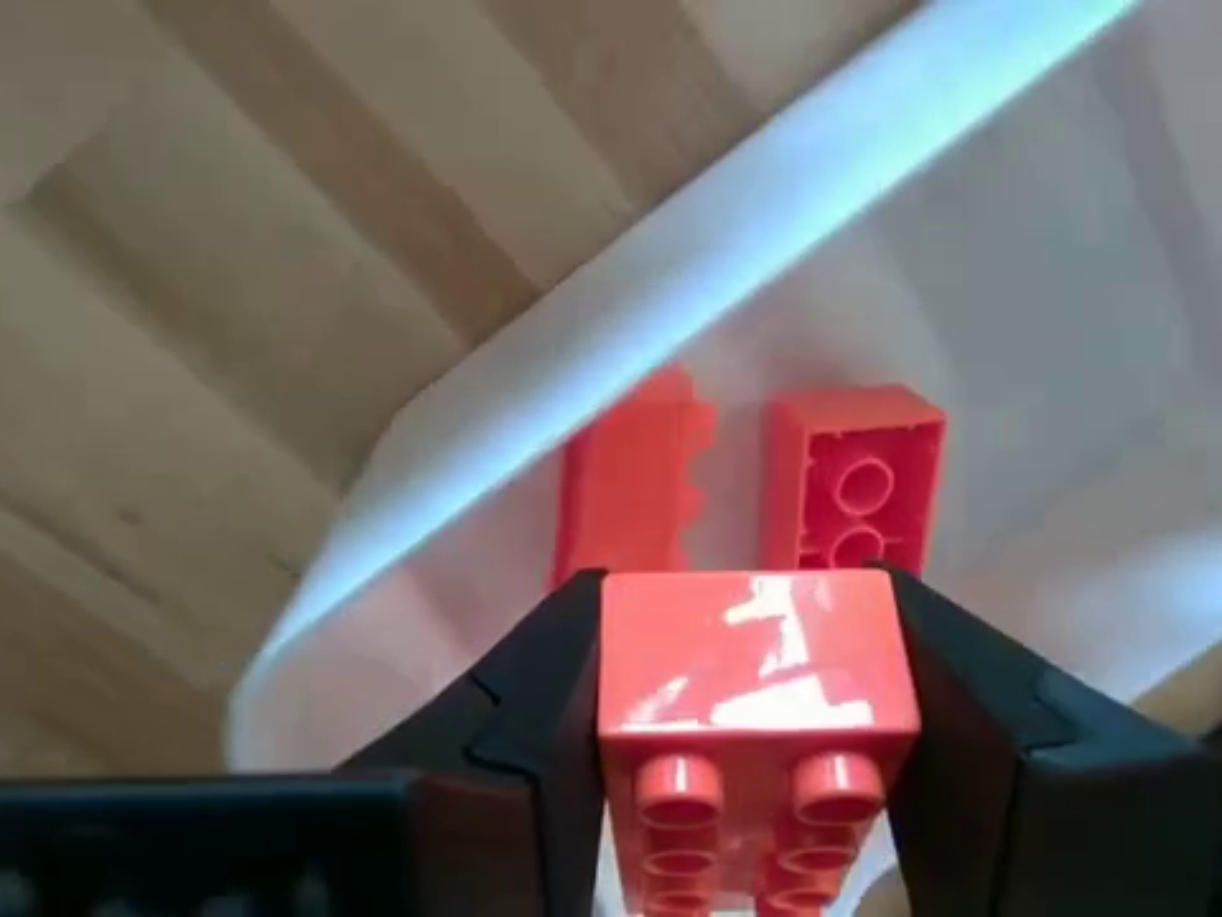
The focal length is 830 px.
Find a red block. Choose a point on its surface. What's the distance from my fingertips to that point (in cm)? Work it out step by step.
Where the fingertips would meet: at (733, 601), depth ≈ 10.9 cm
Red block: at (757, 709), depth ≈ 8.0 cm
Forward = object depth - fingertip depth = 8.0 - 10.9 = -2.9 cm
Right of the fingertips ≈ 0.0 cm
Down from the fingertips ≈ 0.6 cm
Total distance = sqrt(forward^2 + right^2 + down^2) = sqrt((-2.9)^2 + 0.0^2 + 0.6^2) = 3.0 cm
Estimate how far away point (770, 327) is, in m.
0.180
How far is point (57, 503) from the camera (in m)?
0.166
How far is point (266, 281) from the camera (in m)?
0.158
